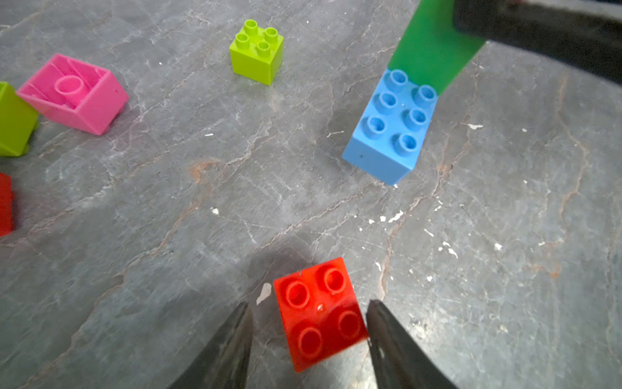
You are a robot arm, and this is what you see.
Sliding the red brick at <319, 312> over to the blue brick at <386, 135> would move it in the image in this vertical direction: up.
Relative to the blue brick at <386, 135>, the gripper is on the left.
